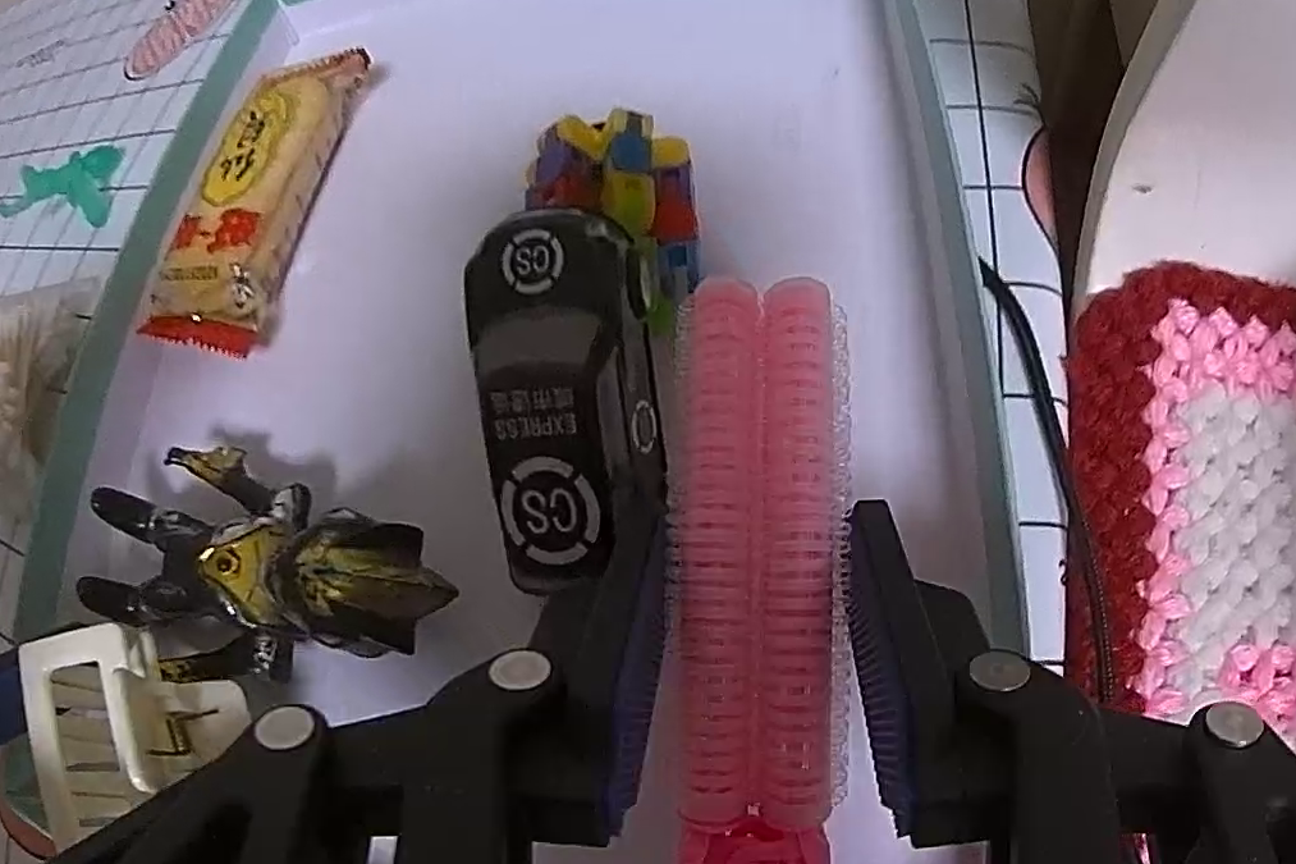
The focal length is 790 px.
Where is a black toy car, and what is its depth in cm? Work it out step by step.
Pixel: (559, 288)
Endpoints: (480, 406), (656, 392)
Apparent size = √((656 − 480)² + (406 − 392)²) = 177 px
Actual size ≈ 3.2 cm
Distance = focal length × actual size ÷ apparent size = 790 × 3.2 ÷ 177 = 14.3 cm
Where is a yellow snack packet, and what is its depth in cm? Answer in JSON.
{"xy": [219, 277], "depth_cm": 17.6}
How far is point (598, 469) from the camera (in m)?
0.127
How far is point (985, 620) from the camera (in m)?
0.139
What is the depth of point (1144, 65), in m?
0.143
